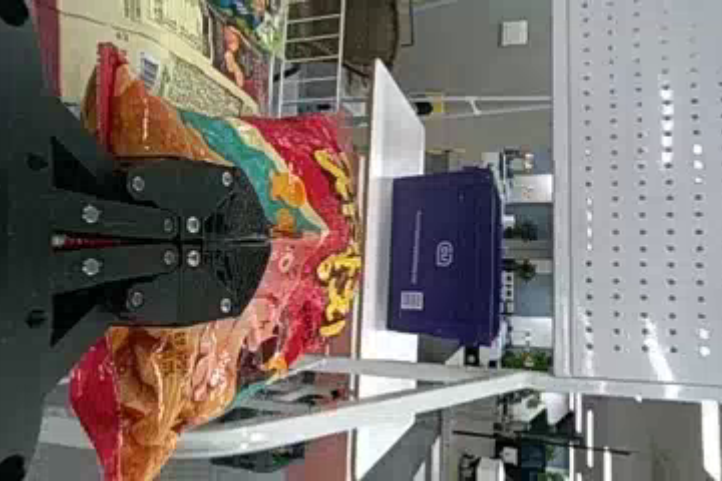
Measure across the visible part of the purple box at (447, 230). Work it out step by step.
Real size ≈ 50.2 cm
Endpoints: (443, 336), (450, 172)
Size in the image = √((450 - 443)² + (336 - 172)²) = 164 px
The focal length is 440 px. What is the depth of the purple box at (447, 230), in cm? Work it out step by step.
Distance from the camera = focal length · real size / size in the image = 440 · 50.2 / 164 = 134.7 cm
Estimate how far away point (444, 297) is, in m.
1.308
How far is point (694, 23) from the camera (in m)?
0.432
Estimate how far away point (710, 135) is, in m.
0.424
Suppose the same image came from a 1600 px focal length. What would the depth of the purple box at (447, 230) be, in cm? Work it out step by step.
Distance from the camera = focal length · real size / size in the image = 1600 · 50.2 / 164 = 489.8 cm
